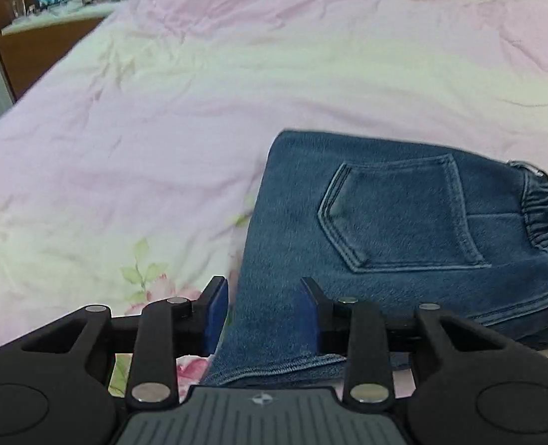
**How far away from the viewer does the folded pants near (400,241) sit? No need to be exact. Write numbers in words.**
Two hundred ninety-five millimetres.

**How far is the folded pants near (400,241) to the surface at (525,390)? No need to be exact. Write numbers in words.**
Two hundred forty-seven millimetres.

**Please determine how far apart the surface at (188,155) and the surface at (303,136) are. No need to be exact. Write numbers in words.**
One hundred thirty-four millimetres.

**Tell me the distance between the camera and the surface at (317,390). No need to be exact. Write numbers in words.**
Sixty-four millimetres.

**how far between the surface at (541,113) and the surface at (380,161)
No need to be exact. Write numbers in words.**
Four hundred sixteen millimetres.

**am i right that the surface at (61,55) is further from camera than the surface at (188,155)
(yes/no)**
Yes.

